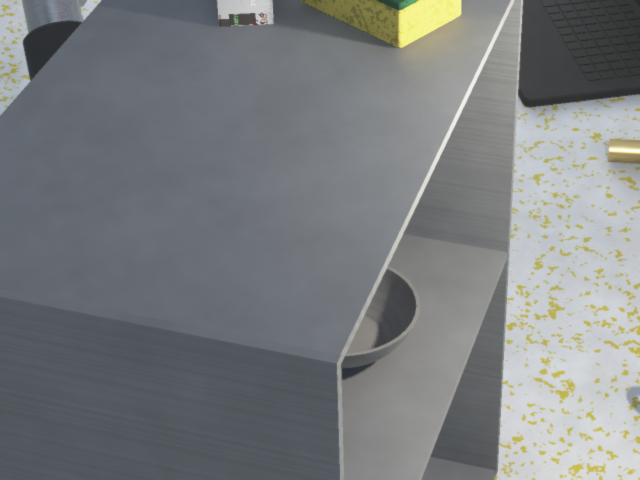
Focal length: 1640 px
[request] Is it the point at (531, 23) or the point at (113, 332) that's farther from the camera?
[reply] the point at (531, 23)
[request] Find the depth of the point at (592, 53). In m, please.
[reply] 2.07 m
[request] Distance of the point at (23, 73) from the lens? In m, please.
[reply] 2.09 m
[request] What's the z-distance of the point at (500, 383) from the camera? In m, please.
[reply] 1.43 m
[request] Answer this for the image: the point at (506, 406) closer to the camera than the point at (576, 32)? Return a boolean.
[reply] true
